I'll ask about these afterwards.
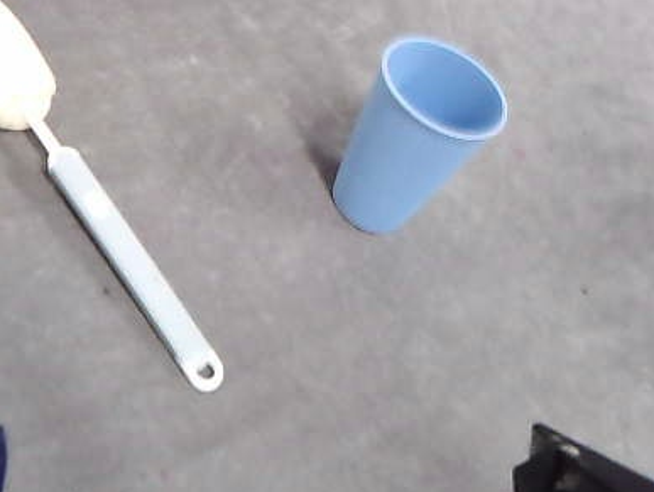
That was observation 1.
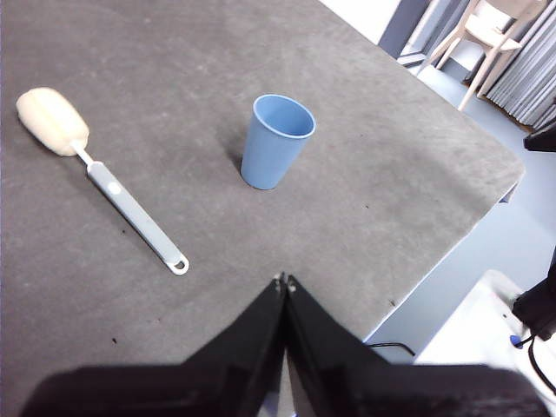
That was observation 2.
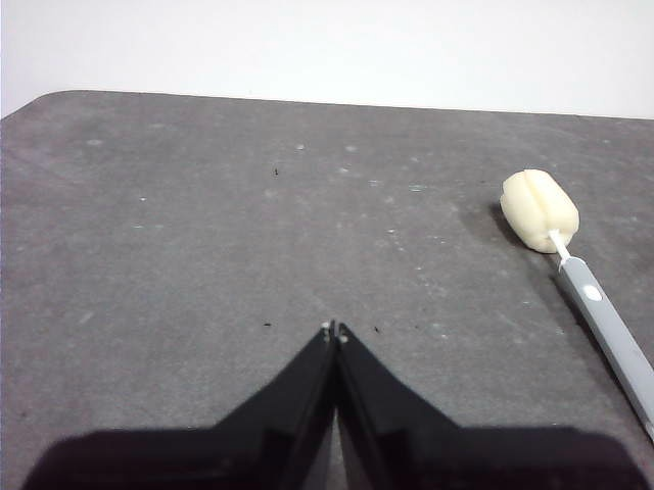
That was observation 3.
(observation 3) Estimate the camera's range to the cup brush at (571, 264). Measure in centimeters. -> around 35.8 centimetres
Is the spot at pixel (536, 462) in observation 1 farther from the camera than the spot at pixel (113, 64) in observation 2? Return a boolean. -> false
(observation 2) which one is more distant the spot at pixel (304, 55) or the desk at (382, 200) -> the spot at pixel (304, 55)
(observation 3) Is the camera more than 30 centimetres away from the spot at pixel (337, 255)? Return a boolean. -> true
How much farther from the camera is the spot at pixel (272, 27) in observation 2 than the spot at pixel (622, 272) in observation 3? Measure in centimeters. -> 50.9 centimetres
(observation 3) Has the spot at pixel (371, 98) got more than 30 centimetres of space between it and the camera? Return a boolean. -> true
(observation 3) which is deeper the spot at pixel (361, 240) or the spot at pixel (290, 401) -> the spot at pixel (361, 240)
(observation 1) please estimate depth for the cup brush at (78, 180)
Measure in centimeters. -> around 43.3 centimetres
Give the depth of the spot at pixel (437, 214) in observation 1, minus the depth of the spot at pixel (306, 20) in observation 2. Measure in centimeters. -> -43.5 centimetres
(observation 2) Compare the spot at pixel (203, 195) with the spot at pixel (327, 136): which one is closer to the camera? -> the spot at pixel (203, 195)
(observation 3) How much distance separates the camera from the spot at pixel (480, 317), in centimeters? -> around 33.0 centimetres
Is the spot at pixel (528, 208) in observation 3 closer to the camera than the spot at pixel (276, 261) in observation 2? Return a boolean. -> true
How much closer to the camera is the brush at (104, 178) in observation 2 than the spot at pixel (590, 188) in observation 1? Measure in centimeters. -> 22.1 centimetres
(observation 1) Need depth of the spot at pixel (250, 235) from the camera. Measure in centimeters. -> around 48.7 centimetres
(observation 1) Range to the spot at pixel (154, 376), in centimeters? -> around 40.0 centimetres
